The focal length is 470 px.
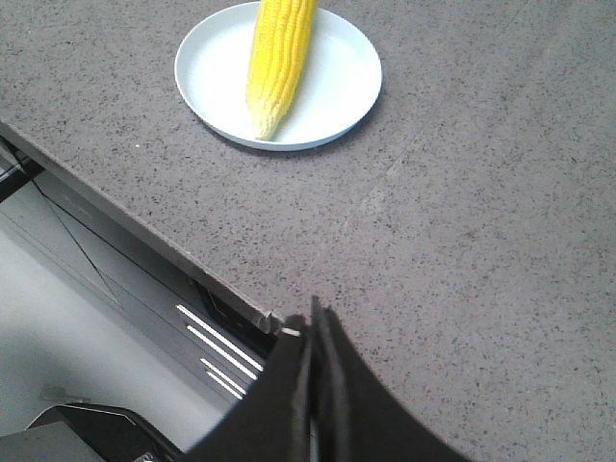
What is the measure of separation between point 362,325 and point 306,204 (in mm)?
105

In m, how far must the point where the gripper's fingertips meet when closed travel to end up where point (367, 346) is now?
0.21

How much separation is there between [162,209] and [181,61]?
0.15m

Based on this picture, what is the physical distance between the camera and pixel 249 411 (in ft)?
0.24

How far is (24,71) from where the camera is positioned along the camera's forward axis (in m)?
0.43

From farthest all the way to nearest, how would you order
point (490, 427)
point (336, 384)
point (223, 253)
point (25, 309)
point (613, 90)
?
1. point (25, 309)
2. point (613, 90)
3. point (223, 253)
4. point (490, 427)
5. point (336, 384)

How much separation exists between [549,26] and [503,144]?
19.4 cm

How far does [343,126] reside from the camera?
0.40 m

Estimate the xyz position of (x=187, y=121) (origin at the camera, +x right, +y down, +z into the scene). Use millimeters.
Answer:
(-102, -85, 411)

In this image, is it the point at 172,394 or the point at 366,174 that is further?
the point at 172,394

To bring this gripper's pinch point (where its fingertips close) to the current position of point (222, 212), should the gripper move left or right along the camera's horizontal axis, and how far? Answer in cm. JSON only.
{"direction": "left", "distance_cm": 6.6}

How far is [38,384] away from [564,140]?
117.0cm

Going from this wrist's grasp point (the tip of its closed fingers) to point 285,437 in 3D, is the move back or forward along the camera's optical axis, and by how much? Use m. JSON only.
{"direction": "back", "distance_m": 0.050}

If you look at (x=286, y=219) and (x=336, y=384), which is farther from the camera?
(x=286, y=219)

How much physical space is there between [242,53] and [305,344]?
0.41 metres

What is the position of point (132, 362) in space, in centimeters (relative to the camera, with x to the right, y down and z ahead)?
(-41.0, 33.9, 113.5)

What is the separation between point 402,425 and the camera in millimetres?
69

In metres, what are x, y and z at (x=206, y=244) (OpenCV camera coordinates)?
(-0.073, 0.019, 0.350)

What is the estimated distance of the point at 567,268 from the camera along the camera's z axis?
1.184 ft

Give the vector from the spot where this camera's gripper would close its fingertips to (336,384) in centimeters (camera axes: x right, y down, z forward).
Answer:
(0.2, -0.4, -3.5)

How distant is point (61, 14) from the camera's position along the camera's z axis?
18.55 inches

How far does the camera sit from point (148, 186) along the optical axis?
0.37 metres

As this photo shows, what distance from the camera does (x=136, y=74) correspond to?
436mm

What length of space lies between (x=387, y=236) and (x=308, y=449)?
29.7cm

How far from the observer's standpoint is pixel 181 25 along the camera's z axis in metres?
0.48

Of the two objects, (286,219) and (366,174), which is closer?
(286,219)

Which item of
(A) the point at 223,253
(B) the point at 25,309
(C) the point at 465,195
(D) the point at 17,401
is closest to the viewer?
(A) the point at 223,253
